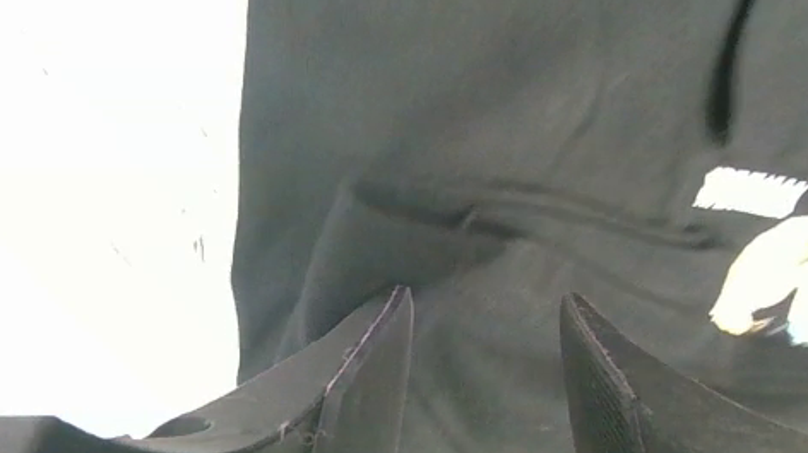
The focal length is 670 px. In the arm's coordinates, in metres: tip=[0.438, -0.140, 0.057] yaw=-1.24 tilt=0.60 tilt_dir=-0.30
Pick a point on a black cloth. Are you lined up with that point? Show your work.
Black cloth: at (512, 31)
Going straight down, the gripper lands at: (436, 249)
Offset right in the picture ~ 0.020 m
Offset up in the picture ~ 0.055 m
Picture right, in the arm's axes = (cos(yaw), sin(yaw)) = (cos(-1.24), sin(-1.24)) = (0.325, -0.946)
Picture up, in the arm's axes = (-sin(yaw), cos(yaw)) = (0.946, 0.325)
Move = offset right * picture right + offset up * picture up = 0.020 * (0.325, -0.946) + 0.055 * (0.946, 0.325) = (0.059, -0.001) m
Target = tip + move = (0.438, -0.140) + (0.059, -0.001) = (0.497, -0.141) m
Length of the move = sqrt(0.059**2 + (-0.001)**2) = 0.059 m
Lined up (within 0.02 m)? 0.059 >= 0.02, so no
